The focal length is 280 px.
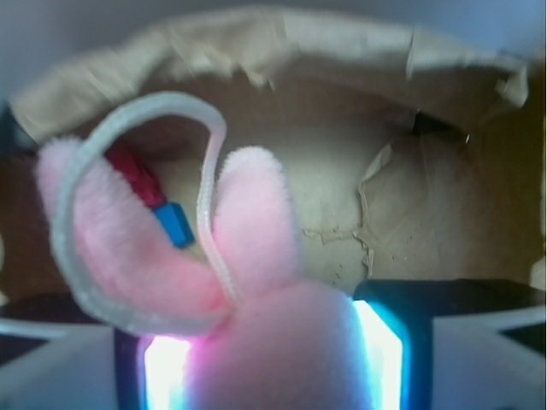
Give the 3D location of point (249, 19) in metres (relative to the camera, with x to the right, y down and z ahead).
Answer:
(-0.004, -0.070, 0.101)

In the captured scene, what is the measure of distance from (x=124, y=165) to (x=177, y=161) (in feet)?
0.141

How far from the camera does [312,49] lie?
0.335 feet

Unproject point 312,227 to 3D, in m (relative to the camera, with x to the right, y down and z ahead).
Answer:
(0.037, 0.013, 0.197)

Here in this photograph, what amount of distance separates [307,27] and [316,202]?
0.120 m

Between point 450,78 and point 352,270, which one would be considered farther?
point 352,270

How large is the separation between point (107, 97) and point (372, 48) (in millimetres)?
96

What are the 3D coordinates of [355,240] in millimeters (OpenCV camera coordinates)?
(66, 22, 194)

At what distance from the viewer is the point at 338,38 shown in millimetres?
99

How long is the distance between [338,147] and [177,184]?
0.395 ft

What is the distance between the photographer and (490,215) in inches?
6.38

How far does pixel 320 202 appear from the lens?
0.654 ft

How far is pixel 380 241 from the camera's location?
0.630 feet

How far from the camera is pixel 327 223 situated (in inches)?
7.73

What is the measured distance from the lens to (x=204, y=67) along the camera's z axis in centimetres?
10.3

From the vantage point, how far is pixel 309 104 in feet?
0.604

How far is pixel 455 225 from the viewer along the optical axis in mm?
184

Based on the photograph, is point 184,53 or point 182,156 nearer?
point 184,53

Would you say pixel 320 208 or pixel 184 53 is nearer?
pixel 184 53

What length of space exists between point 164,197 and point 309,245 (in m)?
0.110

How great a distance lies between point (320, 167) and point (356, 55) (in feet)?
0.345
